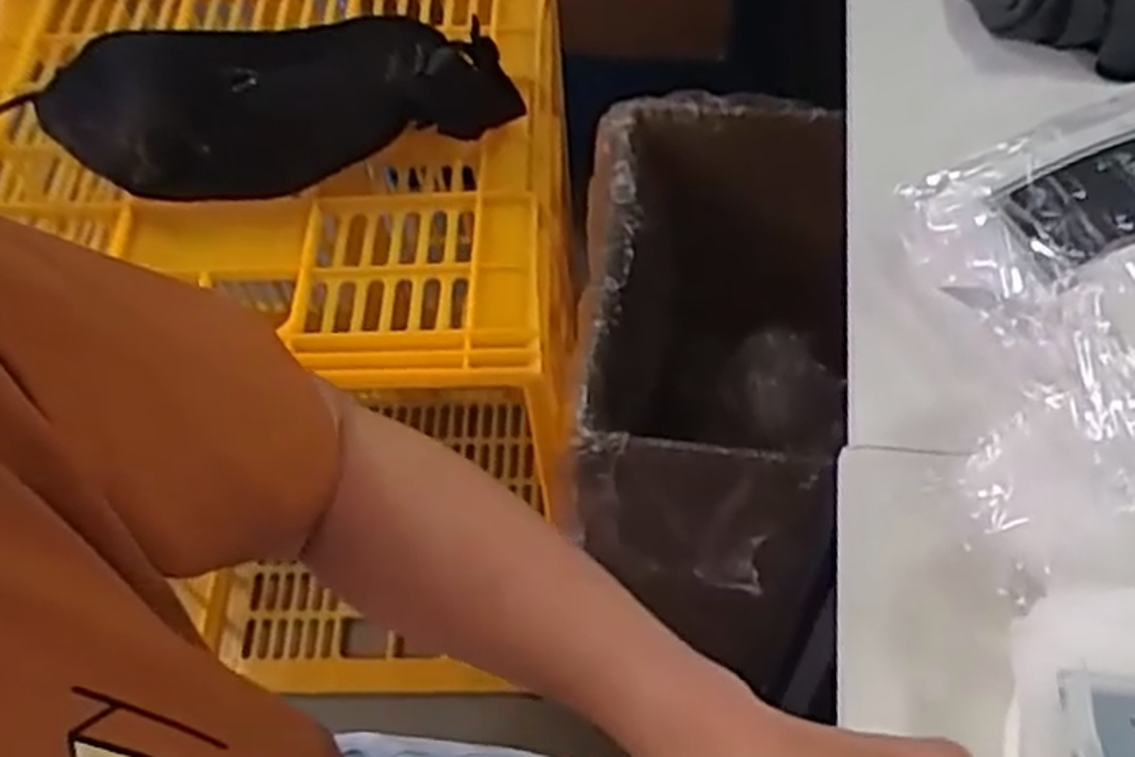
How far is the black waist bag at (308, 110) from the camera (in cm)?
70.7
